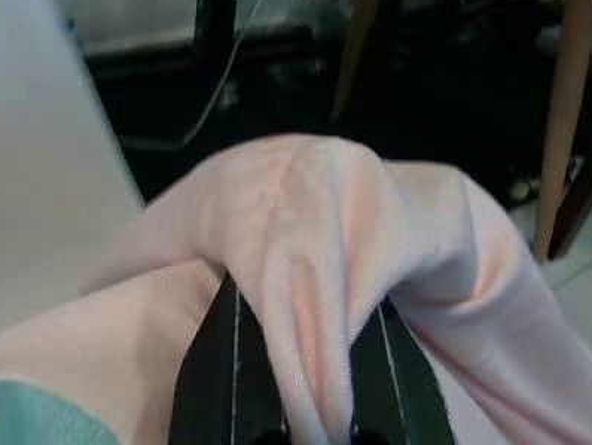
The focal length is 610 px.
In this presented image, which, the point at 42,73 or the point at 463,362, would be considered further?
the point at 42,73

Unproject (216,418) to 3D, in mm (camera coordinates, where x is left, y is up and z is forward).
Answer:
(9, -22, 69)

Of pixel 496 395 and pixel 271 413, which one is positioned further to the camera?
pixel 496 395

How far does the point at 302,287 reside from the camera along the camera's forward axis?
0.079 metres

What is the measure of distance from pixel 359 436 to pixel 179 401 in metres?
0.021

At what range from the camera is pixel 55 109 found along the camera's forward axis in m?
0.359

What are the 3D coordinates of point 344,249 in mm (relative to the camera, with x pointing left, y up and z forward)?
(-7, -4, 87)

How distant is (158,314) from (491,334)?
0.062 meters

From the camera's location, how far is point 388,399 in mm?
72

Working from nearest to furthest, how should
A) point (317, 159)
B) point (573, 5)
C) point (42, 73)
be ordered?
point (317, 159) → point (42, 73) → point (573, 5)

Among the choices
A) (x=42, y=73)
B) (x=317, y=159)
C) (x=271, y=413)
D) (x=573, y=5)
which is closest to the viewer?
(x=271, y=413)

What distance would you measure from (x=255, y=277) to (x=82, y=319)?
0.042 m

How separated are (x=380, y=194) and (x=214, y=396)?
0.044 meters

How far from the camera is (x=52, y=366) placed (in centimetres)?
9.5

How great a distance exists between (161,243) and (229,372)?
5.9cm

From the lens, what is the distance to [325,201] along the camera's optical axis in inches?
3.57

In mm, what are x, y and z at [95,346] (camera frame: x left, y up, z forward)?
(33, -20, 100)

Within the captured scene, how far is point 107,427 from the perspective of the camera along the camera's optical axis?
0.088m

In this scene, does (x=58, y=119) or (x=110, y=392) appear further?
(x=58, y=119)

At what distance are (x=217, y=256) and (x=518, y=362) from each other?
6.6cm

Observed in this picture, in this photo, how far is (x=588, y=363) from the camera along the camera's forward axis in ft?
0.433

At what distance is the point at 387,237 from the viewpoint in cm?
9.3

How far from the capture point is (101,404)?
0.298ft
